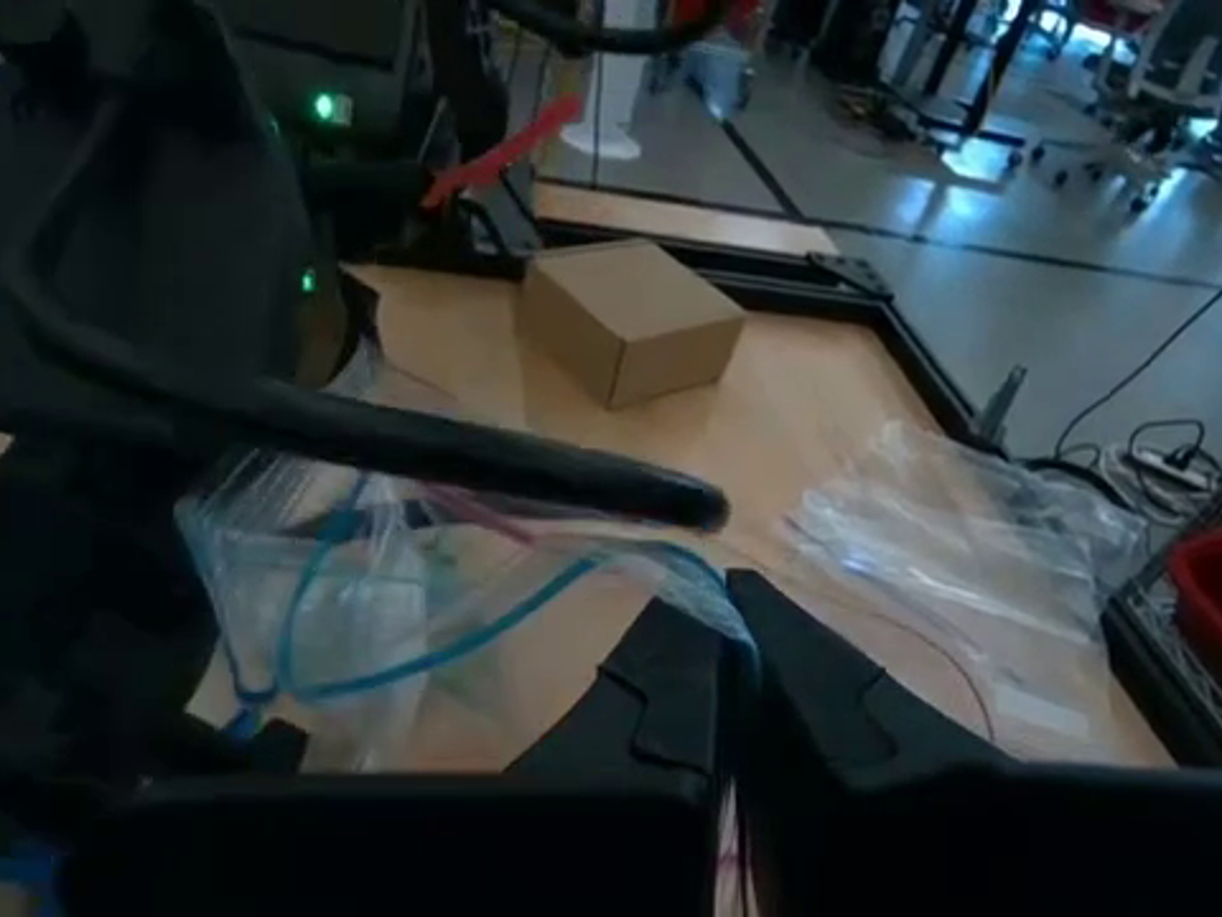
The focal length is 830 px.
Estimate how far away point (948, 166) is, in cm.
386.1
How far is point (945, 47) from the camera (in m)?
4.100
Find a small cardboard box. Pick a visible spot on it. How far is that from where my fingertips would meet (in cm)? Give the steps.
Where the fingertips would meet: pixel (709, 602), depth ~ 10.9 cm
Small cardboard box: pixel (625, 317), depth ~ 49.8 cm
Ahead = object depth - fingertip depth = 49.8 - 10.9 = 38.9 cm
Right of the fingertips ~ -1.3 cm
Down from the fingertips ~ -10.5 cm
Total distance = sqrt(ahead**2 + right**2 + down**2) = sqrt(38.9**2 + (-1.3)**2 + (-10.5)**2) = 40.3 cm
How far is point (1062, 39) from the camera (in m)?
4.256
